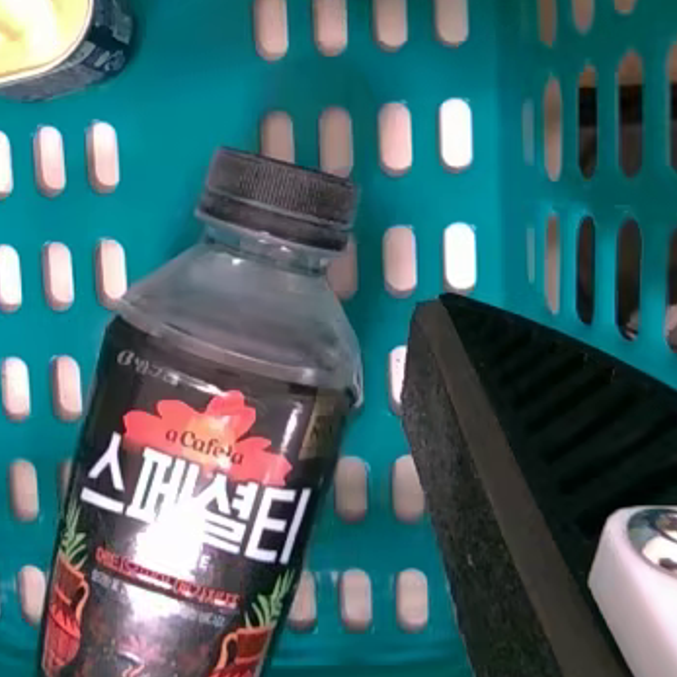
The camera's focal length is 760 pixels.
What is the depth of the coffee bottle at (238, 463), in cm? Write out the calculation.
Real size ≈ 6.1 cm
Endpoints: (85, 426), (327, 485)
Size in pixels = sqrt((327 - 85)^2 + (485 - 426)^2) = 249 px
Distance from the camera = focal length * real size / size in pixels = 760 * 6.1 / 249 = 18.6 cm
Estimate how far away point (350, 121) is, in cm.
23.4
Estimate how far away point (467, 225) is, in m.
0.232
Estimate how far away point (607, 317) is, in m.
0.169
